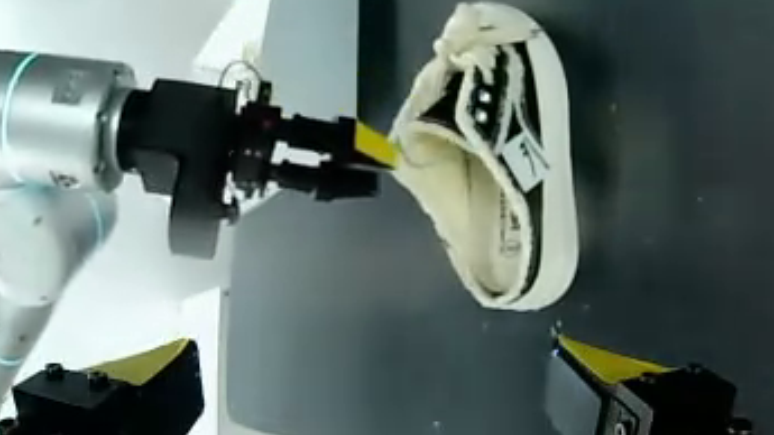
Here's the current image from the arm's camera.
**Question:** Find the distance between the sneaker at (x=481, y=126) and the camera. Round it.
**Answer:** Roughly 29 centimeters.

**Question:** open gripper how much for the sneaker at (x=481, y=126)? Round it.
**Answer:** Looks like 12 centimeters.

